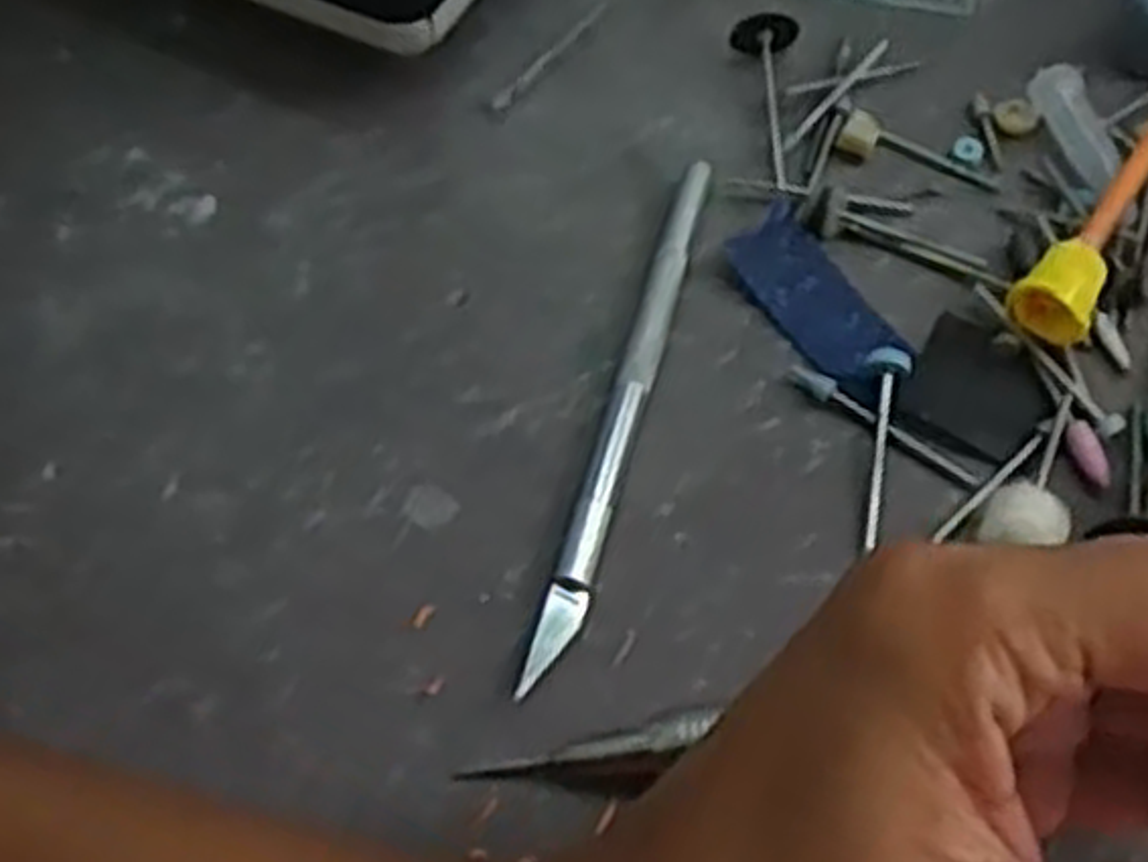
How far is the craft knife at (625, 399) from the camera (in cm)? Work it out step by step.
Edge pixels: (705, 162), (528, 698)
True size across the line of sight ≈ 12.5 cm
Apparent size = √((705 - 528)² + (698 - 162)²) = 564 px
Focal length ≈ 1460 px
Distance = focal length × true size / apparent size = 1460 × 12.5 / 564 = 32.4 cm
